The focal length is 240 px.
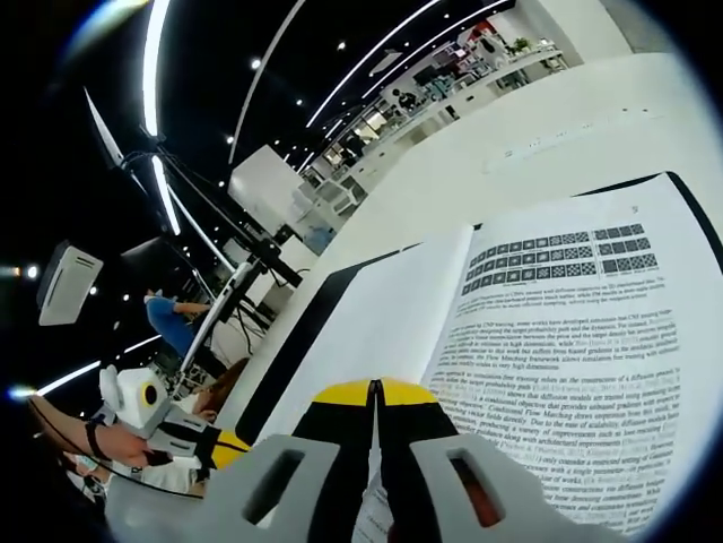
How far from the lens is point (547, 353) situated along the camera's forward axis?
82mm

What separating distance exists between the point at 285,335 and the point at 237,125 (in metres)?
4.059

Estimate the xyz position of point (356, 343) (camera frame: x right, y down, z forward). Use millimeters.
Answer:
(-13, 60, 210)

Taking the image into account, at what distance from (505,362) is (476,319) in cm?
3.6

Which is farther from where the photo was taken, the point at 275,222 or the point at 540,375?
the point at 275,222

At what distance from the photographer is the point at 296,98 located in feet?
11.987

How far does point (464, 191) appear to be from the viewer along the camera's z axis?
27.2 centimetres

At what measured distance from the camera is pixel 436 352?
134mm

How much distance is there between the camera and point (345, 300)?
0.297 meters

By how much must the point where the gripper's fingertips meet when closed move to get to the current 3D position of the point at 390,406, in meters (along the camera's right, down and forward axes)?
(0.003, -0.012, -0.044)

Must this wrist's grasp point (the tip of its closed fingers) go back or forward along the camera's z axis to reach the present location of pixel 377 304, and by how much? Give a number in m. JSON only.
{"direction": "forward", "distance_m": 0.103}

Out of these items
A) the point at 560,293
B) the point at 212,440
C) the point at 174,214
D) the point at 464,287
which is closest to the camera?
the point at 560,293

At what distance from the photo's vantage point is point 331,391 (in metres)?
0.089

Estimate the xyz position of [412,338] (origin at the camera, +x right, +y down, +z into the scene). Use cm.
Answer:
(2.9, 4.3, 15.9)

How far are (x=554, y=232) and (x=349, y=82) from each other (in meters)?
6.309

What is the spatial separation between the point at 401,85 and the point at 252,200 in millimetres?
4299

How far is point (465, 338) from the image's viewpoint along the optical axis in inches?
4.90

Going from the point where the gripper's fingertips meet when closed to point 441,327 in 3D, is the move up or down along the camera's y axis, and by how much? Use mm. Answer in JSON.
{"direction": "up", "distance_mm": 30}

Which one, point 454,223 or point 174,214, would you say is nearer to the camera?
point 454,223

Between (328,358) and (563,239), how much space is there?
22.3cm

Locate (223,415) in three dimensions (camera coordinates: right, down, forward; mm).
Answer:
(-296, 278, 351)

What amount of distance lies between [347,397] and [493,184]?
0.847ft

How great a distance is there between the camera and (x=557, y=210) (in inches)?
4.92

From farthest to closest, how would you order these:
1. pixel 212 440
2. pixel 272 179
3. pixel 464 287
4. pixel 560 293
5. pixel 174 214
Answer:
pixel 272 179, pixel 174 214, pixel 212 440, pixel 464 287, pixel 560 293

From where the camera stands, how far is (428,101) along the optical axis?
437.1 cm

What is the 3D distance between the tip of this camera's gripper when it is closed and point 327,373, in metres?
0.097

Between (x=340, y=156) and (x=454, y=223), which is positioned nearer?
(x=454, y=223)
